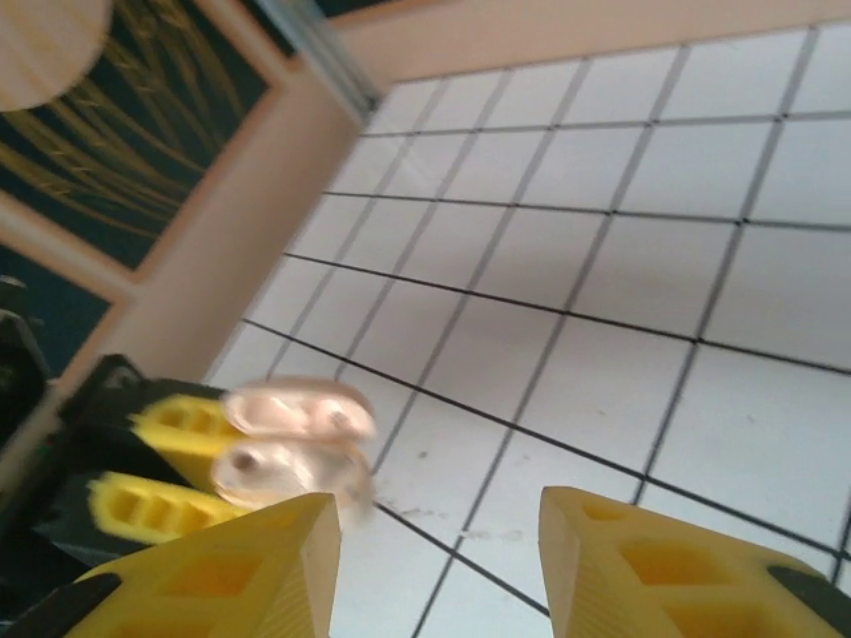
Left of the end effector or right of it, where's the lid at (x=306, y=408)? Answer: left
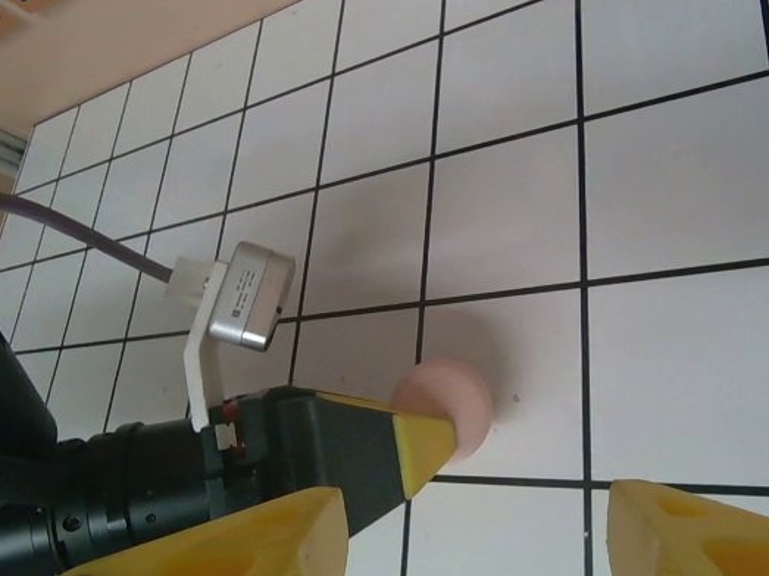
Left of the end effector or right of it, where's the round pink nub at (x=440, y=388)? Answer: left
